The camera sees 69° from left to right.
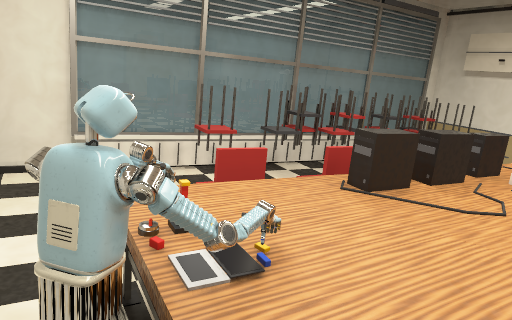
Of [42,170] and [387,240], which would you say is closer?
[42,170]

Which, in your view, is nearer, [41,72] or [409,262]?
[409,262]

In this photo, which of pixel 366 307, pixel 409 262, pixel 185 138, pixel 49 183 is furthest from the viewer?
pixel 185 138

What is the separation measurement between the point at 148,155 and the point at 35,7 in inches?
162.98

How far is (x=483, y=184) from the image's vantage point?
3412 millimetres

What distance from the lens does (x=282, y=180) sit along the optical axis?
9.481 ft

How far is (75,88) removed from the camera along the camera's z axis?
4.770 metres

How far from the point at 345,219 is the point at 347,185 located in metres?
0.766

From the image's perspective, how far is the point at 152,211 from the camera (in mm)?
1143

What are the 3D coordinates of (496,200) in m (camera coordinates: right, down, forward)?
(1.870, 0.315, 2.888)

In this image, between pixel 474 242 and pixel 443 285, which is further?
pixel 474 242

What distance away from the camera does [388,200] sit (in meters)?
2.654

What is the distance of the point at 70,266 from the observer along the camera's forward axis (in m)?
1.101

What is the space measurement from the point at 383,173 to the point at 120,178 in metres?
2.219

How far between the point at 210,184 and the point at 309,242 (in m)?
0.991

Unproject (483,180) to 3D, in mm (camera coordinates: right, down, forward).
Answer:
(2189, 197, 3573)

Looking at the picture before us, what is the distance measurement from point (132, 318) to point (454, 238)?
6.412ft

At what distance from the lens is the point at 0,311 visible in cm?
222.3

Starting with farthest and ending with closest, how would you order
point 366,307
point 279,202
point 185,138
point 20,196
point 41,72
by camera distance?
point 185,138
point 41,72
point 20,196
point 279,202
point 366,307

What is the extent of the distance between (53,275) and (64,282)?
41 mm

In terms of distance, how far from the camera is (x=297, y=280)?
149.4 centimetres

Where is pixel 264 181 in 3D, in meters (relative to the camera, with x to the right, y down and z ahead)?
(0.064, 0.163, 2.815)

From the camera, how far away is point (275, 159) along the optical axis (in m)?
6.416
